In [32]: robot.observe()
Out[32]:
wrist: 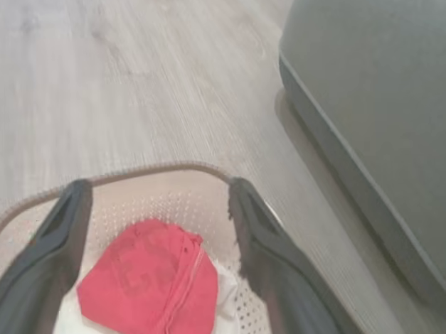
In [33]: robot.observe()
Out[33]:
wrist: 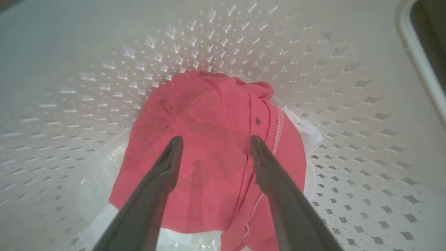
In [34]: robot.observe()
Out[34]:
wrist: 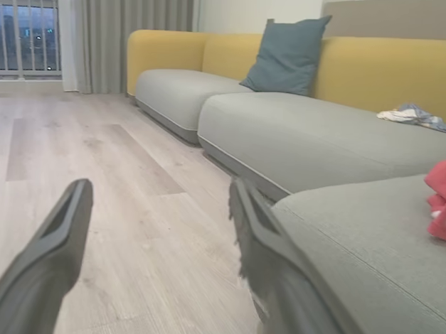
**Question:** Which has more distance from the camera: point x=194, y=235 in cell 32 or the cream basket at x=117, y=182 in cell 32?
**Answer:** Point x=194, y=235 in cell 32

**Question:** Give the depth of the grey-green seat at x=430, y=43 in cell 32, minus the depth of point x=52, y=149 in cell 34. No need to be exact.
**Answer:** -1402 millimetres

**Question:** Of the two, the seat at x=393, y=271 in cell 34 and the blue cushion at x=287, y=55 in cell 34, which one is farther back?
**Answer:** The blue cushion

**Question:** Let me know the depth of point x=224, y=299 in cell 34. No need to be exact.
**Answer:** About 914 millimetres

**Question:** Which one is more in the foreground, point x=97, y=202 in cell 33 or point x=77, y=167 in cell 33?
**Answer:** Point x=77, y=167 in cell 33

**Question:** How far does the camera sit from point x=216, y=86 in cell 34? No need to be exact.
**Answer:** About 2065 millimetres

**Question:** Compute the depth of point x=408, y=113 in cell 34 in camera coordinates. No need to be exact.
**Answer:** About 1382 millimetres

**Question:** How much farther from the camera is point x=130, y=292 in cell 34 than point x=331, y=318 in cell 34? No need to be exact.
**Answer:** About 817 millimetres

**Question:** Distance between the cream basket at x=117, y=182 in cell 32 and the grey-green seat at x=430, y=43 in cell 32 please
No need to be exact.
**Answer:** About 383 millimetres

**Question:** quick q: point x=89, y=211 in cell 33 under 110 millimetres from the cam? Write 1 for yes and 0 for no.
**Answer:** 0

